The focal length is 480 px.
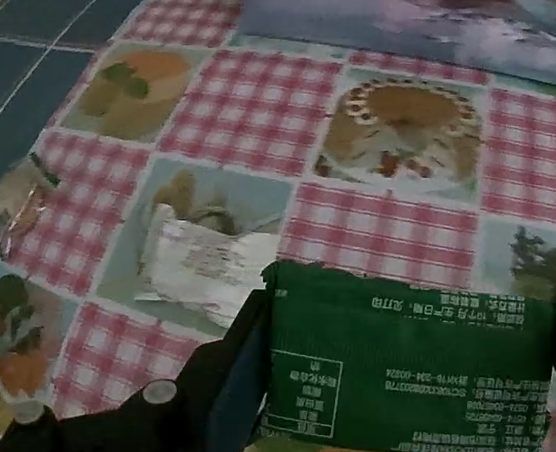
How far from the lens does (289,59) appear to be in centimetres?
39.7

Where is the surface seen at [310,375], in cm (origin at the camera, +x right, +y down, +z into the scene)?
(0.6, 3.4, 10.4)

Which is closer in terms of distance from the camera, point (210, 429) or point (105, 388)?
point (210, 429)

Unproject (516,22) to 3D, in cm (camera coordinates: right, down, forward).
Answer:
(18.4, -16.3, 31.6)

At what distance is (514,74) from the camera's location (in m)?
0.347

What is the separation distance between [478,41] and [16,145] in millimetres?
429

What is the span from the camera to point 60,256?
0.333 metres

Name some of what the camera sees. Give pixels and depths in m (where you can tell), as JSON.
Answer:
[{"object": "green packet", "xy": [405, 372], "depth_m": 0.101}, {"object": "small clear-wrapped snack", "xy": [18, 198]}, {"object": "white crumpled packet", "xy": [204, 264], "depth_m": 0.291}]

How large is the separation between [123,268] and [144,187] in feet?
0.213

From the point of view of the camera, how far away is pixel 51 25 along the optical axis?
1.645 ft

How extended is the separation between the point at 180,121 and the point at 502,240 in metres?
0.262

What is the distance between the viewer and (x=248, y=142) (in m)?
0.355

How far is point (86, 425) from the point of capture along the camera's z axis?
7.9cm

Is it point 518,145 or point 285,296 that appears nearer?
point 285,296

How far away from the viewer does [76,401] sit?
0.912 feet

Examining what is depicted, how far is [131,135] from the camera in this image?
0.379m

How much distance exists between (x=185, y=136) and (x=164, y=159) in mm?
26

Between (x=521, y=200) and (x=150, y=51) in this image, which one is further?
(x=150, y=51)
